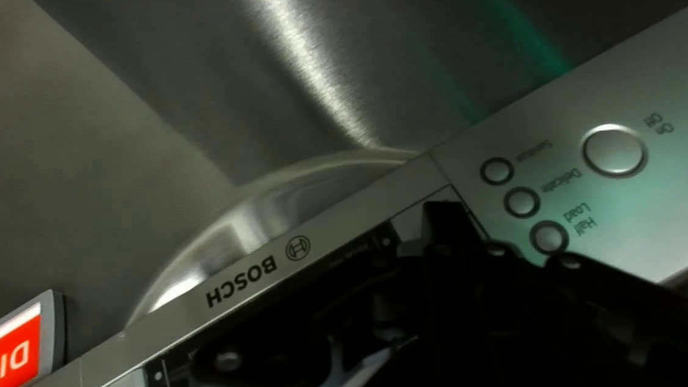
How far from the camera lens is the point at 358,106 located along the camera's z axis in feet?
0.815

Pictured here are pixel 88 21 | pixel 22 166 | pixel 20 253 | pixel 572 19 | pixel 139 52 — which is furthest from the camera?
pixel 88 21

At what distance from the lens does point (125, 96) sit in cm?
34.3

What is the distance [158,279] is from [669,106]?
0.803ft

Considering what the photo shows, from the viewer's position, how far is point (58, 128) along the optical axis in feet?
1.159

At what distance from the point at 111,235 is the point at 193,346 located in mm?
113

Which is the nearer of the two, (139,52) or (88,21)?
(139,52)

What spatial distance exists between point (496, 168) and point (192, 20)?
295 millimetres

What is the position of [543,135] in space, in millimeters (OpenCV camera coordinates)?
(82, -24, 182)

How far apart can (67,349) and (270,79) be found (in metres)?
0.186

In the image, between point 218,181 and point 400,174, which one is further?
point 218,181

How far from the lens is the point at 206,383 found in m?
0.080

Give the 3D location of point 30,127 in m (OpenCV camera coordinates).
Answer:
(-0.252, -0.054, 0.370)

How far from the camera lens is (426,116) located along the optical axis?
0.748ft

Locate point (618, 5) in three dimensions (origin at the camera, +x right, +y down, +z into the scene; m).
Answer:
(0.139, -0.095, 0.221)

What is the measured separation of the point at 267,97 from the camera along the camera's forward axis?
28.1cm

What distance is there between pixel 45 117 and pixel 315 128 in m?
0.254

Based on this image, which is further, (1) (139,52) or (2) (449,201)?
(1) (139,52)

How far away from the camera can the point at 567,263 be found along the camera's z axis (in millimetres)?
118

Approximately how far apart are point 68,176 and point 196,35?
139 millimetres

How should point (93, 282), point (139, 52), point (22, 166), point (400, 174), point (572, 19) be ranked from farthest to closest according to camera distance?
point (139, 52) → point (22, 166) → point (93, 282) → point (572, 19) → point (400, 174)

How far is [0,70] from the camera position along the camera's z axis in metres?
0.456

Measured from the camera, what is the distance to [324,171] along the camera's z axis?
0.232 m
